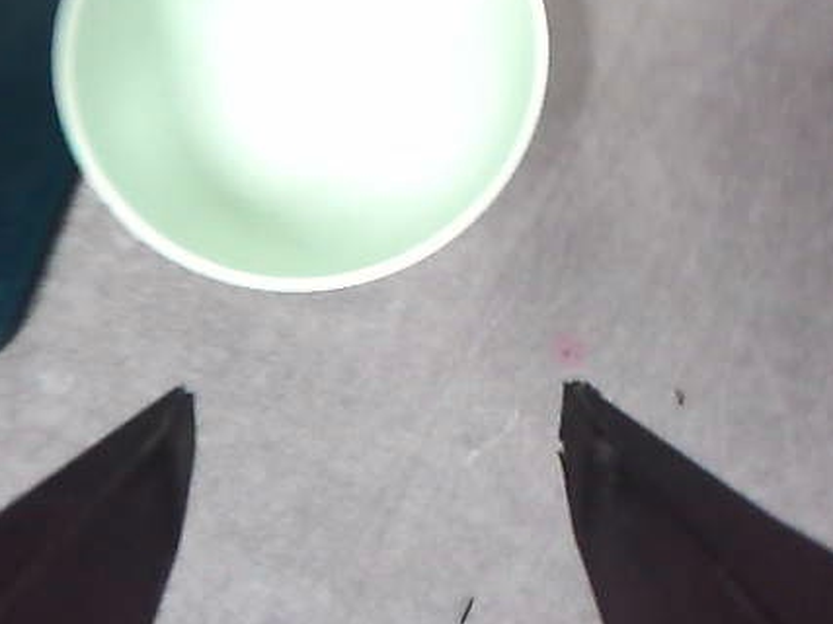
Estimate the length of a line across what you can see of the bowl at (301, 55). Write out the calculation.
Actual size: about 13.9 cm
Edges: (53, 55), (547, 55)
Size in pixels = 547 - 53 = 494 px
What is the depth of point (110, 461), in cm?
10.0
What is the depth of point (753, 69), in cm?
29.8
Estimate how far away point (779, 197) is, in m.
0.29
